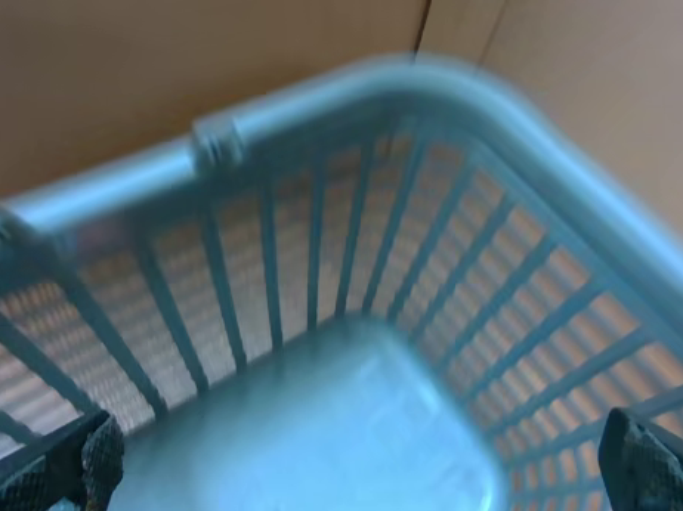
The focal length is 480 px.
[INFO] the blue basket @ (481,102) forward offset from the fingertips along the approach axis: 23 centimeters
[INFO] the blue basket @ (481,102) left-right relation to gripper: Right
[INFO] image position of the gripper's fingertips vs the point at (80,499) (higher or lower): Higher
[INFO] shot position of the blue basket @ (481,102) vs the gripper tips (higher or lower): Higher
